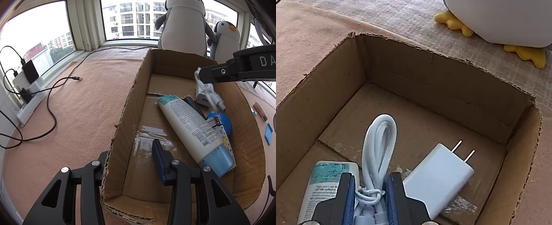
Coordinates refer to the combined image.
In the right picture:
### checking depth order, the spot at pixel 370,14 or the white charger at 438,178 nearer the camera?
the white charger at 438,178

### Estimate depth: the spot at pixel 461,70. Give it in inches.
about 7.2 in

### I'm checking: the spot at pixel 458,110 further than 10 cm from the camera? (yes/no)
yes

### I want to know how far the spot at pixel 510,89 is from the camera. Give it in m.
about 0.169 m

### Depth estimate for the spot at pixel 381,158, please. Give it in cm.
about 11.9 cm

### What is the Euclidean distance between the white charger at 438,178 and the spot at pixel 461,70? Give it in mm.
about 80 mm

